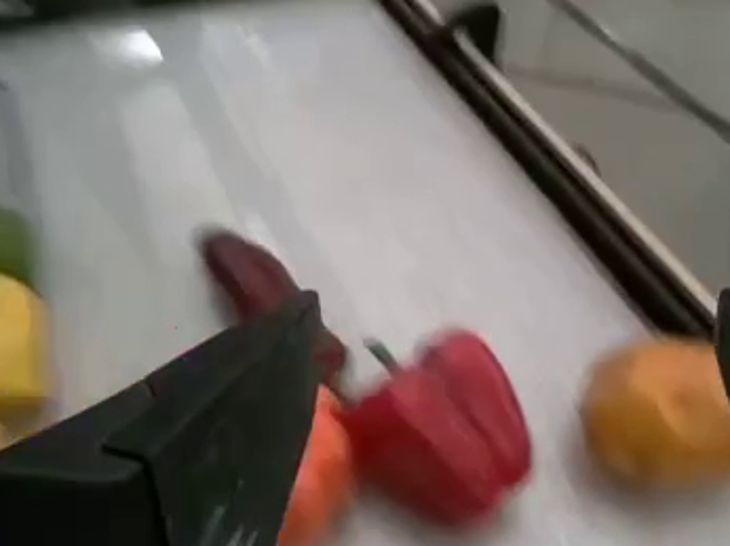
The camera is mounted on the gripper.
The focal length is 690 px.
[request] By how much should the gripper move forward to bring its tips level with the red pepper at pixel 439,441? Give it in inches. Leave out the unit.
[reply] 4.9
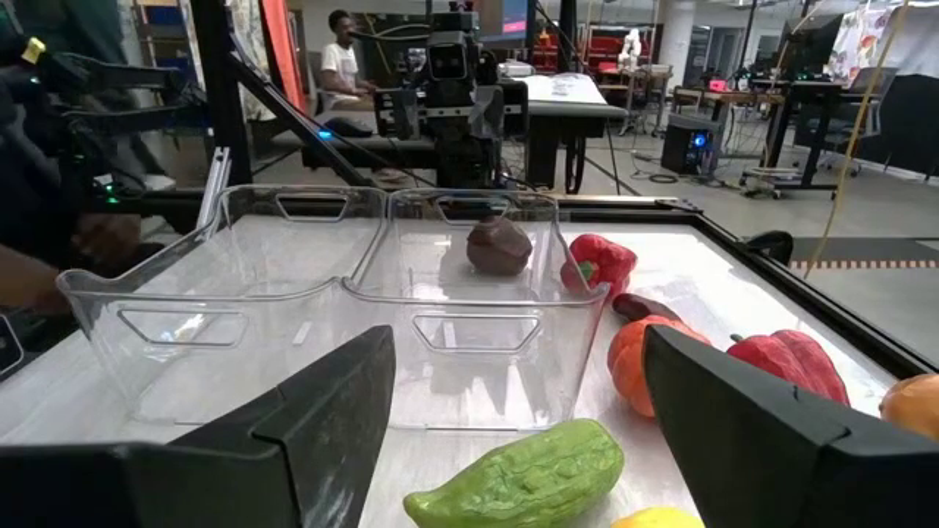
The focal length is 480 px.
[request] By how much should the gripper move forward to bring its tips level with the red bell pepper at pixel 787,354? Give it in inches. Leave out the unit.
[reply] 7.3
